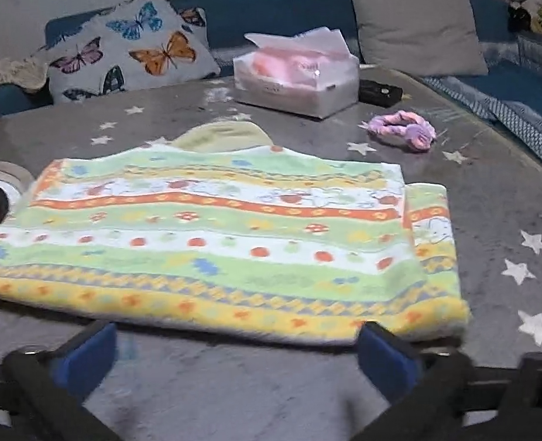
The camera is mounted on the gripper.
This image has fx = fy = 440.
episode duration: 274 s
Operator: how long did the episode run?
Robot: 274 s
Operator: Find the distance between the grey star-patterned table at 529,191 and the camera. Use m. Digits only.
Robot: 0.322
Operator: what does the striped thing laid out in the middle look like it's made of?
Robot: It looks like soft fabric.
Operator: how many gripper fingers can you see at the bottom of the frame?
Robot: There are two gripper fingers.
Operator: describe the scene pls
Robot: A colorful striped cloth lies on a grey star-patterned surface between two gripper fingers, with a tissue box, a scrunchie and cushions behind it.
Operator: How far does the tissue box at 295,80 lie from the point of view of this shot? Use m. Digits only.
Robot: 0.449
